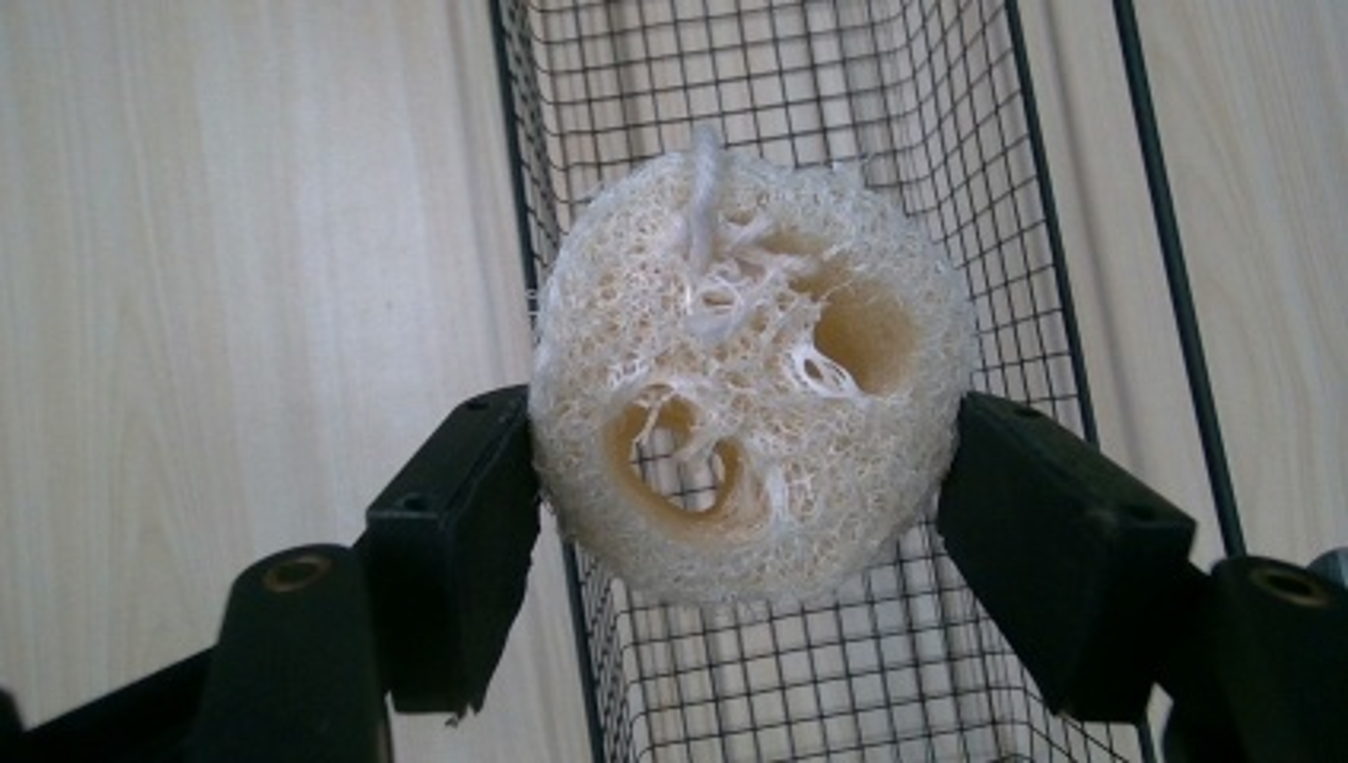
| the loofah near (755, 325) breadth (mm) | 56 |
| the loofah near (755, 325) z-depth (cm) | 9 |
